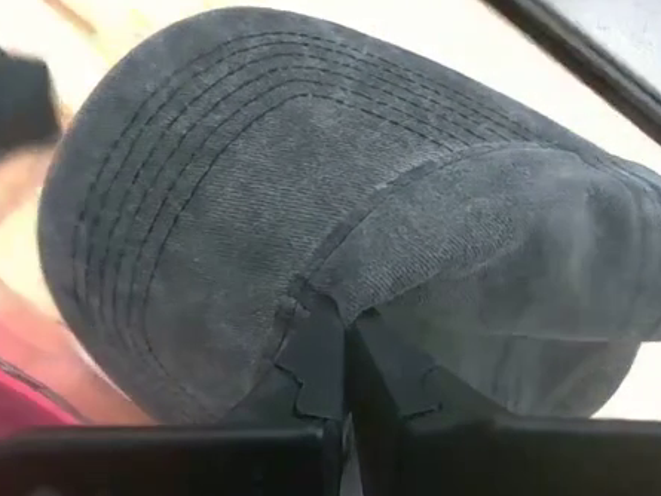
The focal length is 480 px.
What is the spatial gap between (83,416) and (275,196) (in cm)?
18.6

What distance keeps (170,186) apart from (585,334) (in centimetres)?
12.3

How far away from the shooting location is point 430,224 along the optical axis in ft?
0.367

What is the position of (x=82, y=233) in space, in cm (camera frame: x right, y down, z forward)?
(-6.6, -0.4, 12.4)

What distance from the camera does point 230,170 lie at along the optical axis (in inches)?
4.70

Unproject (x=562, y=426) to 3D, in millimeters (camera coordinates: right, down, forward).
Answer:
(17, 13, 37)

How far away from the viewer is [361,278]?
4.05 inches

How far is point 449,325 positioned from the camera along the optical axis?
0.401ft

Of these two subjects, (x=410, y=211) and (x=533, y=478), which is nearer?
(x=533, y=478)

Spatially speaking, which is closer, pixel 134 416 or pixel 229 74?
pixel 229 74

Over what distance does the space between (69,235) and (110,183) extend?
1.9cm

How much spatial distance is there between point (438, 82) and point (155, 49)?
0.082 metres

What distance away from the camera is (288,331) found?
0.345 ft

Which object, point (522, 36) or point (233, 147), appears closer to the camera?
point (233, 147)

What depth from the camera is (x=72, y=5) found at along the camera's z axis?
29.5 centimetres

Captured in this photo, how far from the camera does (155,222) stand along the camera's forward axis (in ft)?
0.393

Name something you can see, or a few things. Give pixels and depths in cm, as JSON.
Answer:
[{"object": "crown", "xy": [462, 229], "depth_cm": 11.4}]

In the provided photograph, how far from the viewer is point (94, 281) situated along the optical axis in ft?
0.411
